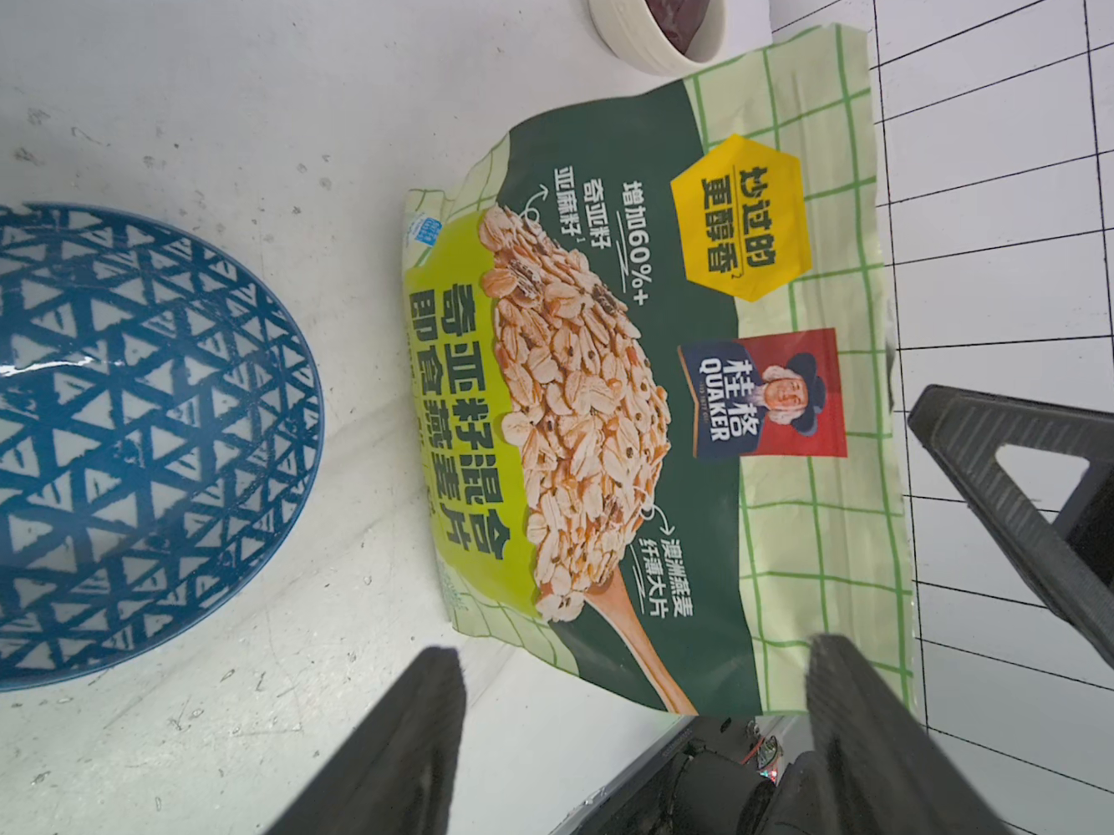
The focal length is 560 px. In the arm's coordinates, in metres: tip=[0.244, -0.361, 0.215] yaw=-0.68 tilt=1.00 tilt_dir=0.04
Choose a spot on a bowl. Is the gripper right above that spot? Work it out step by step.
Bowl: pixel (622, 14)
Going straight down, the gripper lands at: (284, 542)
Error right in the image ≈ 0.174 m
Error up in the image ≈ 0.267 m
Image right, in the arm's axes = (cos(yaw), sin(yaw)) = (cos(-0.68), sin(-0.68)) = (0.778, -0.629)
Image up, in the arm's axes = (-sin(yaw), cos(yaw)) = (0.629, 0.778)
Move = error right × image right + error up × image up = 0.174 × (0.778, -0.629) + 0.267 × (0.629, 0.778) = (0.303, 0.098) m
Target = tip + move = (0.244, -0.361) + (0.303, 0.098) = (0.547, -0.263) m
Distance to move = √(0.303² + 0.098²) = 0.318 m
Lined up (within 0.02 m)? 0.318 ≥ 0.02, so no
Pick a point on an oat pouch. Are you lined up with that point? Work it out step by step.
Oat pouch: pixel (644, 278)
Going straight down, the gripper lands at: (284, 542)
Error right in the image ≈ 0.078 m
Error up in the image ≈ 0.083 m
Image right, in the arm's axes = (cos(yaw), sin(yaw)) = (cos(-0.68), sin(-0.68)) = (0.778, -0.629)
Image up, in the arm's axes = (-sin(yaw), cos(yaw)) = (0.629, 0.778)
Move = error right × image right + error up × image up = 0.078 × (0.778, -0.629) + 0.083 × (0.629, 0.778) = (0.113, 0.016) m
Target = tip + move = (0.244, -0.361) + (0.113, 0.016) = (0.357, -0.345) m
Distance to move = √(0.113² + 0.016²) = 0.114 m
Lined up (within 0.02 m)? 0.114 ≥ 0.02, so no
